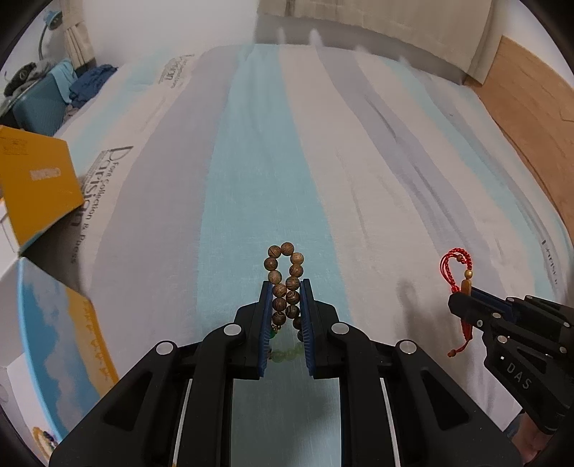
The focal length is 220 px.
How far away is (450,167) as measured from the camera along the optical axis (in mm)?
366

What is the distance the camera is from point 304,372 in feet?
0.554

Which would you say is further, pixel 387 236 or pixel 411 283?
pixel 387 236

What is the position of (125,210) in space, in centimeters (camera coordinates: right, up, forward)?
(-22.2, 3.6, 24.5)

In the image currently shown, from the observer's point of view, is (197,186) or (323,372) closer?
(323,372)

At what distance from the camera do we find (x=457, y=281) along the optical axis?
22.1 cm

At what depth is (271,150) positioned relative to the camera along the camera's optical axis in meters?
0.325

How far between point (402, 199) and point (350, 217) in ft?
0.335

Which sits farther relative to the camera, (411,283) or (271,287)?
(411,283)

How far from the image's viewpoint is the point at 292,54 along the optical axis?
613 mm

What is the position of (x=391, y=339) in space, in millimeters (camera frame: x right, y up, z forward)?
(106, -103, 185)

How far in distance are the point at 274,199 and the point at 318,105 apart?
1.011 feet

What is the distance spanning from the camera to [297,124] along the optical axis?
1.235 feet

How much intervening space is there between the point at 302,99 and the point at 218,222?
0.375 m

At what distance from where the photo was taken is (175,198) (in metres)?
0.261

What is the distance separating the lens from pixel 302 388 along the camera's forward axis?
16.1 centimetres

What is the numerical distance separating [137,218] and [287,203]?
19.7cm
